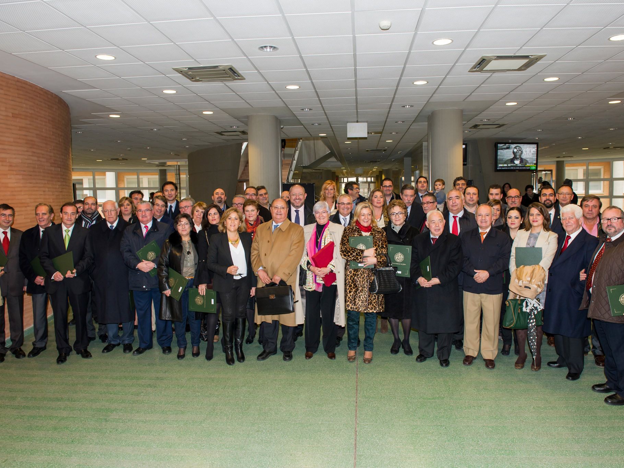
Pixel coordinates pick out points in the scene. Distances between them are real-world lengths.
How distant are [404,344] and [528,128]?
34.5 feet

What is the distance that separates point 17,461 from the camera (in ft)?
10.6

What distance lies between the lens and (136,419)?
3.78 meters

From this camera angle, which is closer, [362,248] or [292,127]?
[362,248]

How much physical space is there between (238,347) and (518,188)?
53.8ft

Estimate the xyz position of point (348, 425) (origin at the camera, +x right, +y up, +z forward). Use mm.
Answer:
(289, -1519, 3562)

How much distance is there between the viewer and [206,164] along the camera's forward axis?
17.4m

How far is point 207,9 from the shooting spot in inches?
176

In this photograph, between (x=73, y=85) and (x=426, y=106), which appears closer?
(x=73, y=85)

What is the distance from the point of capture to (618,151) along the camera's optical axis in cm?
2017

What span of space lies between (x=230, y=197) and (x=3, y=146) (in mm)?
10963

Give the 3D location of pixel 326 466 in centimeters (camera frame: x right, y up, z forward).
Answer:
(10, -157, 306)

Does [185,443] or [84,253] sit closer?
[185,443]

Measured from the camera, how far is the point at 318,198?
20.2 meters

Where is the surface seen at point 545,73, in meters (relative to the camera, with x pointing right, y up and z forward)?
(3.64, 2.49, 6.94)

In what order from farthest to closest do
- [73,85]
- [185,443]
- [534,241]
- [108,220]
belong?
[73,85]
[108,220]
[534,241]
[185,443]

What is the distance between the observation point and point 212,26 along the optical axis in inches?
195

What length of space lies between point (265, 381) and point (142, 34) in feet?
13.2

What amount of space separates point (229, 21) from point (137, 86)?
340 centimetres

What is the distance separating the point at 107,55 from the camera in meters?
5.84

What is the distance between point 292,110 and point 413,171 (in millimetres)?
12999

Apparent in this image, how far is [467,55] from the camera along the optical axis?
5.97 meters

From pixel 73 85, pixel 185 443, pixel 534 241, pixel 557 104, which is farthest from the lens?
pixel 557 104
